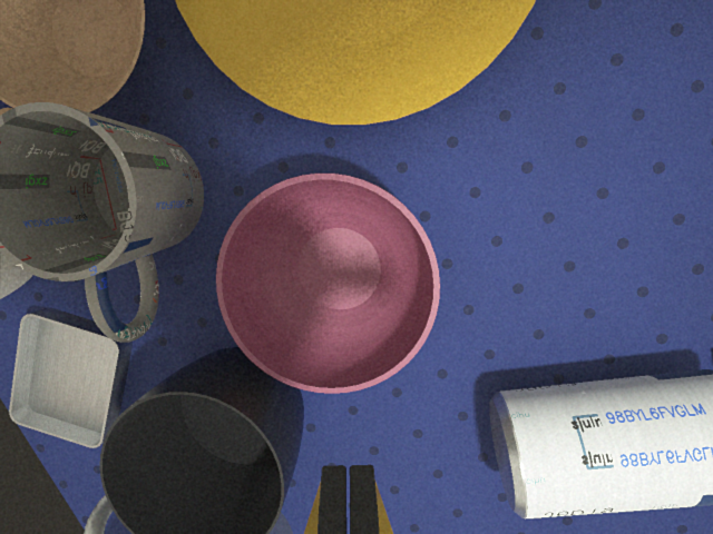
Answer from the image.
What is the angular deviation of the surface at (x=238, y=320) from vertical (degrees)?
4

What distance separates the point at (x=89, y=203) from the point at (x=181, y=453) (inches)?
6.7

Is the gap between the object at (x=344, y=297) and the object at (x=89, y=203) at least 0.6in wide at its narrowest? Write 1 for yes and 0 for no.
1

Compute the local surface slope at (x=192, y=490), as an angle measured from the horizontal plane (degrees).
85

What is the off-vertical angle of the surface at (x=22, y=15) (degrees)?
39

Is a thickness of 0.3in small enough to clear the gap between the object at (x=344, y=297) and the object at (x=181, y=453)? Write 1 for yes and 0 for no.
1

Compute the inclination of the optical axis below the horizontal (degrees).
78

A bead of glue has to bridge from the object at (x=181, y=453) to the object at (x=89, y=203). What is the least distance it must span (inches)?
1.1

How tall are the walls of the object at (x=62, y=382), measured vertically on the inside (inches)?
0.5

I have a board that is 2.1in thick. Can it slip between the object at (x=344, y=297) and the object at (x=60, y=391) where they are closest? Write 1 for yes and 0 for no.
1

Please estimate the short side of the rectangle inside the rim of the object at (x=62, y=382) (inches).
2.5

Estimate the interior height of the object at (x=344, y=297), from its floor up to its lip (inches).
2.0

